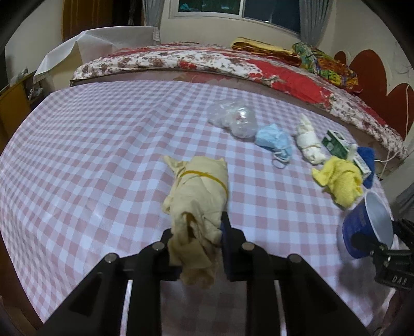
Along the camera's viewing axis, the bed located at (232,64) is 405 millimetres out.
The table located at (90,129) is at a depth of 253 millimetres.
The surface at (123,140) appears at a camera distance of 221 millimetres.
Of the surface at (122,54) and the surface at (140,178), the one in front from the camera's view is the surface at (140,178).
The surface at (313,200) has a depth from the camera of 183 millimetres.
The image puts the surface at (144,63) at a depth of 416 millimetres.
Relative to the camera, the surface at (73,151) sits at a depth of 210 millimetres.
